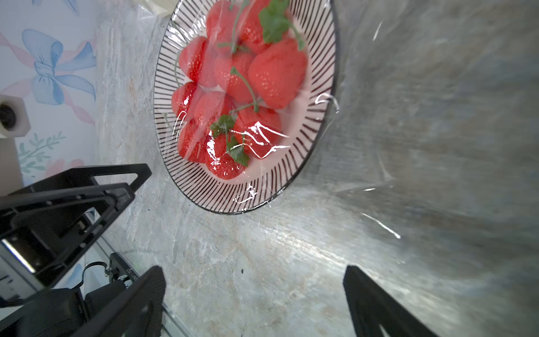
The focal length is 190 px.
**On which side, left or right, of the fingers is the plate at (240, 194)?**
left

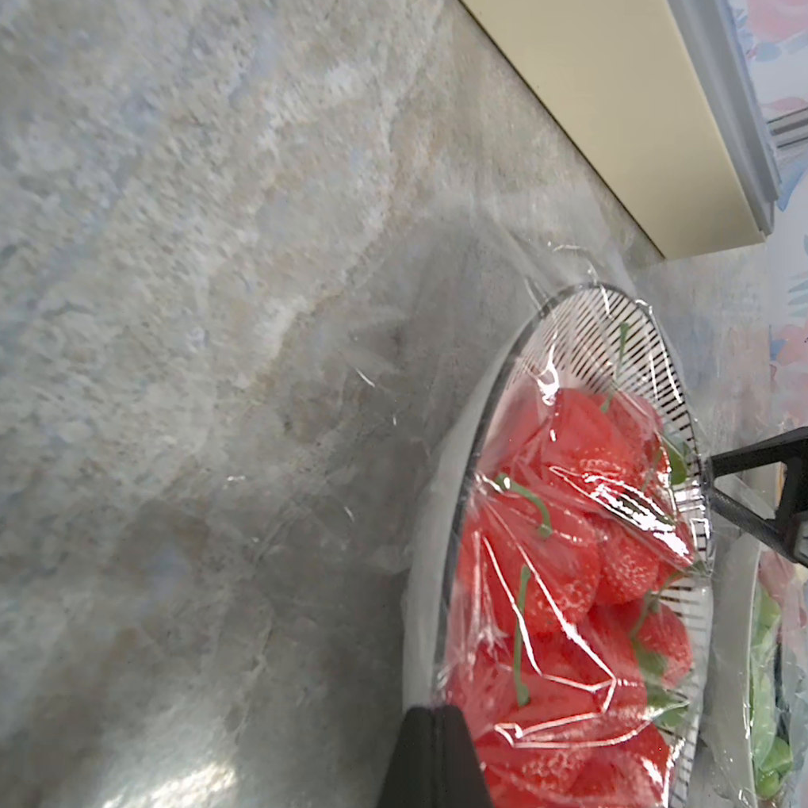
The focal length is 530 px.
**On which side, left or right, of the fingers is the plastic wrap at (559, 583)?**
right

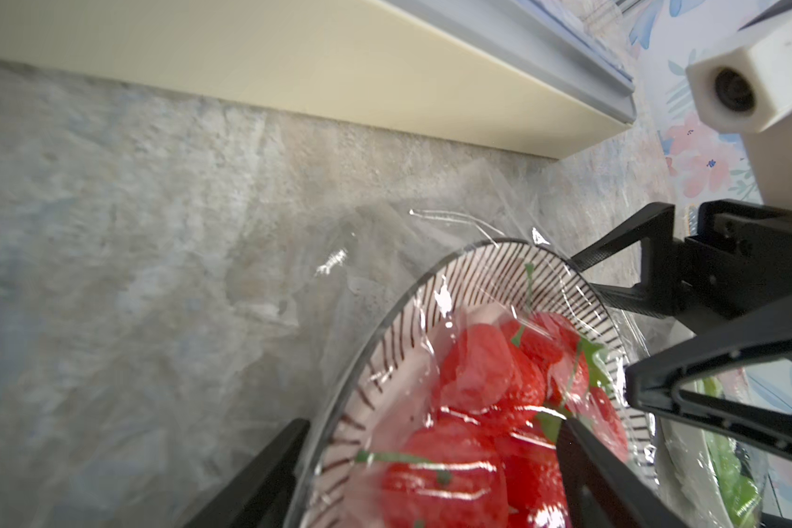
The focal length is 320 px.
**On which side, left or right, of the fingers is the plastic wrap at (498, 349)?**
right

